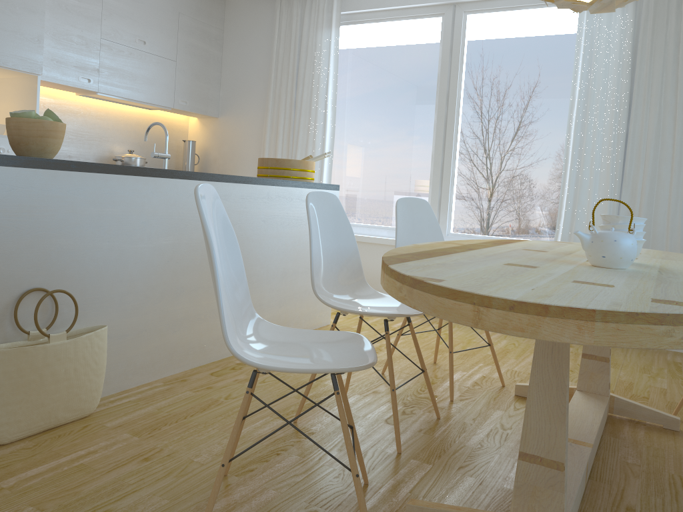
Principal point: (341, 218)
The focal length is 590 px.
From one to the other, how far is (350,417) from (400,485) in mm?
294

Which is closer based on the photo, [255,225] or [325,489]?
[325,489]

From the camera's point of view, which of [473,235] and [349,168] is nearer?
[473,235]

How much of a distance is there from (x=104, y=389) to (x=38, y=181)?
0.90 metres

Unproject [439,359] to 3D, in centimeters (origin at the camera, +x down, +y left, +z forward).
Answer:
(79, -56, 333)

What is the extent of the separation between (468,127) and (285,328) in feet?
10.8

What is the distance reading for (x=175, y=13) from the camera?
17.1 feet

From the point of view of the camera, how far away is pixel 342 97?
17.2ft

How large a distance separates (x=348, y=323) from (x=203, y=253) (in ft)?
4.98

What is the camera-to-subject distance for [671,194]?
3.85 meters

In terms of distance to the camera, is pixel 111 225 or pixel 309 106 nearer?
pixel 111 225

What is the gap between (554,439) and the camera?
1483mm

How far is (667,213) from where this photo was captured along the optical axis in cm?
388

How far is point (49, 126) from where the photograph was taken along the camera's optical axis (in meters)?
2.18

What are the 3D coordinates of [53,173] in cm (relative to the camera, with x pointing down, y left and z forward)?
(-17, 104, 214)

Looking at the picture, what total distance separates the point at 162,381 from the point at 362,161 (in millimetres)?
2960

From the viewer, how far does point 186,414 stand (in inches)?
90.2

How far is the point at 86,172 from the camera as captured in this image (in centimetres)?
226

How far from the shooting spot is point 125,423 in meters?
2.17

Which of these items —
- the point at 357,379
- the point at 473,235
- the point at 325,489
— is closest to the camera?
the point at 325,489

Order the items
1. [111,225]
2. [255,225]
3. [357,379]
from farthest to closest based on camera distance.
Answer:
[255,225]
[357,379]
[111,225]

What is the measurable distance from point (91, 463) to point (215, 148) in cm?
427

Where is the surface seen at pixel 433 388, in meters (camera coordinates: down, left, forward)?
(0.81, -0.44, 2.81)
